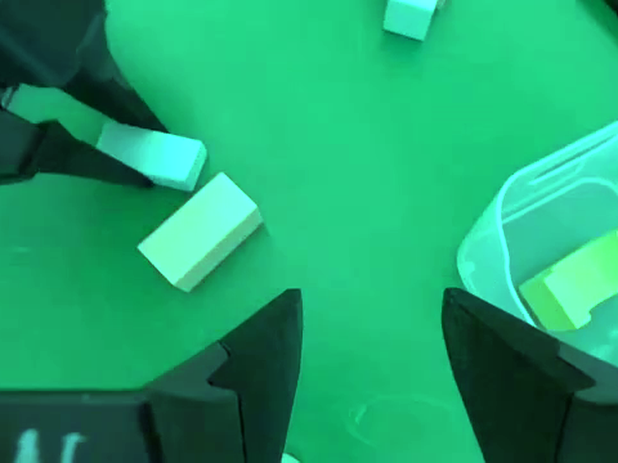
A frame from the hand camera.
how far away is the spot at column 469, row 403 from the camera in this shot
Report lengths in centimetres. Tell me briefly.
It's roughly 8.7 cm from the lens.

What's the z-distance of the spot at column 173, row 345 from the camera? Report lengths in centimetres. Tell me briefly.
23.0 cm or so.

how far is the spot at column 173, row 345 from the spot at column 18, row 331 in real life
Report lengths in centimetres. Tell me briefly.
8.5 cm

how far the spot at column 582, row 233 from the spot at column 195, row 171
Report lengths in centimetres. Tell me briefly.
23.8 cm

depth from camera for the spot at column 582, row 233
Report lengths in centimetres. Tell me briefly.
Roughly 24.6 cm.

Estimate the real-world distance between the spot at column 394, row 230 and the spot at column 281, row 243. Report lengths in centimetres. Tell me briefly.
Roughly 6.7 cm in a straight line.

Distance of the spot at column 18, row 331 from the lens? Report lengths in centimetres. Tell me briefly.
That's 23.4 cm.

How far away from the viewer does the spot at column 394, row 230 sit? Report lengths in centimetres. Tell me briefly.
It's 24.6 cm away.

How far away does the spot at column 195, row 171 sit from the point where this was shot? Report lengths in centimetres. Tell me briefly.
The depth is 25.1 cm.

